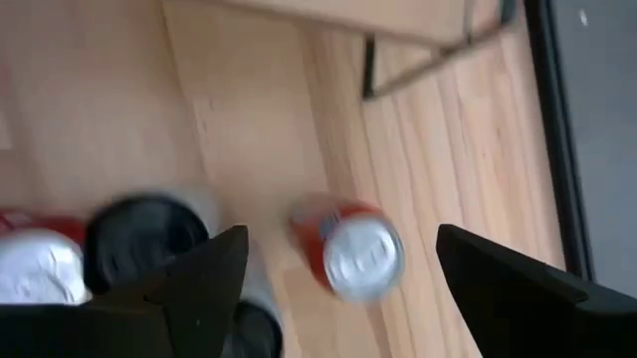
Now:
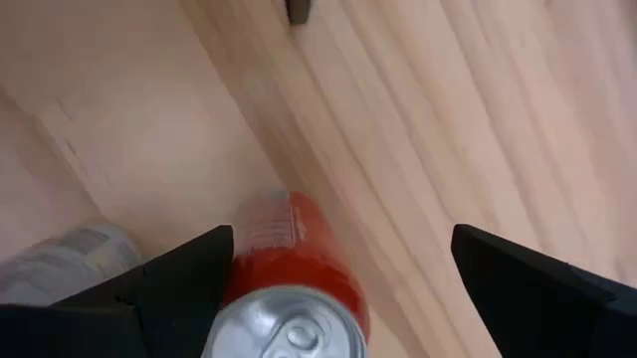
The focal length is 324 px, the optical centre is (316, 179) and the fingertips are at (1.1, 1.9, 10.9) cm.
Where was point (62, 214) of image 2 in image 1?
[179, 167]
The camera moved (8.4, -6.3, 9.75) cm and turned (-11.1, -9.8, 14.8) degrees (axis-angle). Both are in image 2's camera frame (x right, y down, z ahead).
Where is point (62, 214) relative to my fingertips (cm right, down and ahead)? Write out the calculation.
Same point in image 1: (179, 167)
Lens distortion: small
Without the rotation = (179, 167) rotated by (11.1, 9.8, -14.8) degrees = (232, 133)
Shift in x = 232 − 62 = 170 px
Pixels from centre = 232 − 316 = -84 px
Depth = (focal length × move right − pixels from centre × move ahead) / shift = (324 × 8.4 − (-84) × 9.75) / 170 = (2721.6 − (-819)) / 170 = 3540.6 / 170 = 20.8 cm
Right of the camera ≈ -16.6 cm
Down from the camera ≈ 2.3 cm
Offset = (right, down, depth) − fingertips = (-16.6, 2.3, 20.8) − (1.1, 1.9, 10.9) = (-17.7, 0.4, 9.9) cm
Between the fingers? no
